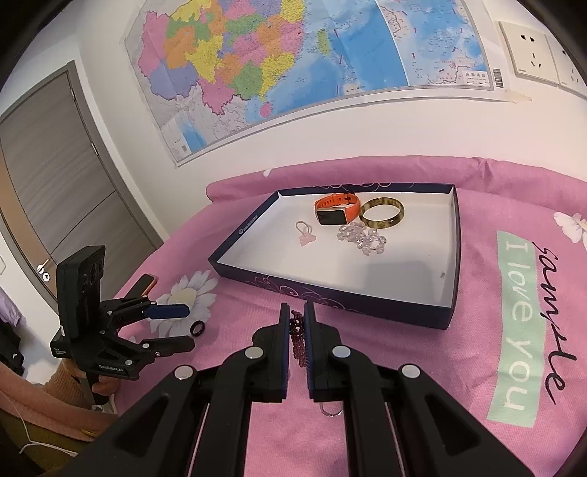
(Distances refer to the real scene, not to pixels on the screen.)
Now find how far the point at (160, 135) is from the point at (412, 246). No need to be exact. Say it as you would aloud.
Eighty-six centimetres.
Camera-to-point at (160, 135) range? No need to be exact. Say it as you would aloud.
Sixty-three centimetres.
Depth-wise, the point at (289, 106) or the point at (223, 329): which comes first?
The point at (223, 329).
More than 28 centimetres between the camera and the point at (304, 204)? (yes/no)
Yes.
